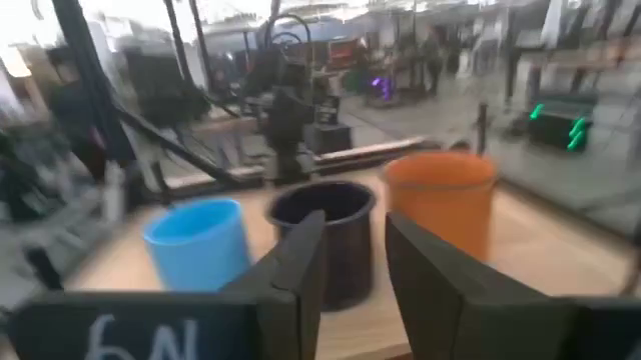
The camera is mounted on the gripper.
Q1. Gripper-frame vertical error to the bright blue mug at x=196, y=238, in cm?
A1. 8cm down

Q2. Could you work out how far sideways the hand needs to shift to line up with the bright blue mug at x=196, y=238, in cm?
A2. 11cm to the left

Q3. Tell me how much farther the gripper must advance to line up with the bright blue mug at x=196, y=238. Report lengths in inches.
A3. around 5in

